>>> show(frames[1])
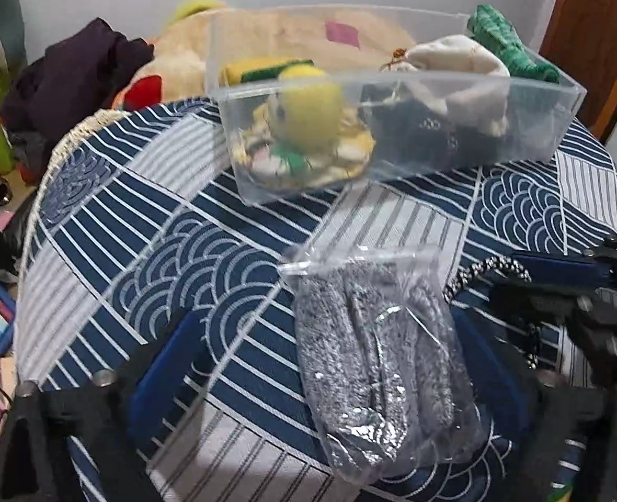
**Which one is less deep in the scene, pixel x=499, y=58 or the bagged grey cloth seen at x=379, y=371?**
The bagged grey cloth seen at x=379, y=371.

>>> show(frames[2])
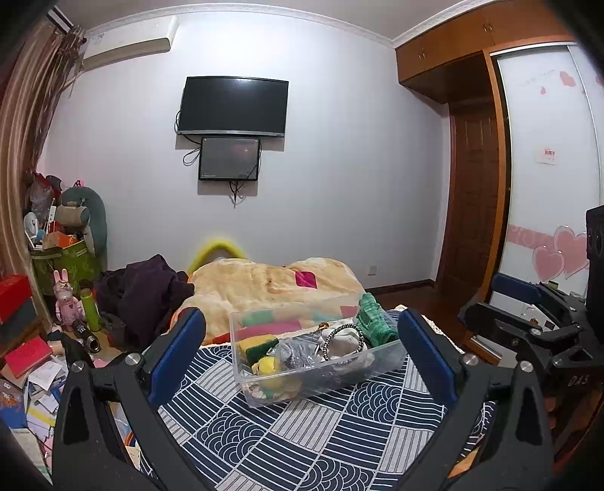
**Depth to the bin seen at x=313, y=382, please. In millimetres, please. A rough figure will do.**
272 mm.

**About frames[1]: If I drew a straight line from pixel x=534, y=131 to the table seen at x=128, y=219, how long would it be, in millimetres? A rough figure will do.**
283 mm.

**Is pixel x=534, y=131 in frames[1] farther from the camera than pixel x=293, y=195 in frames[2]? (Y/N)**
N.

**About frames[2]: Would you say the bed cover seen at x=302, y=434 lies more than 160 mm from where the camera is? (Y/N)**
Y.

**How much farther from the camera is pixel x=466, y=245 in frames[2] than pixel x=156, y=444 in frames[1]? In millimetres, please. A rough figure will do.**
1734 mm.

